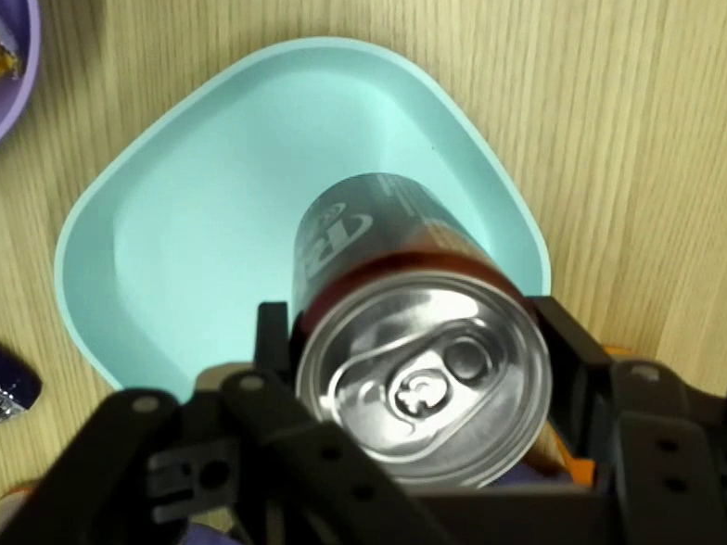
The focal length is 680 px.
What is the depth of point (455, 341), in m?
0.145
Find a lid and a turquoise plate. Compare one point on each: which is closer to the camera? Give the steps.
Lid: pixel (427, 371), depth ≈ 14.7 cm
Turquoise plate: pixel (324, 111), depth ≈ 28.0 cm
Depths: 14.7 < 28.0
Closer to the camera: lid
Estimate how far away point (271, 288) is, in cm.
31.2
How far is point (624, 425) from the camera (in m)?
0.097
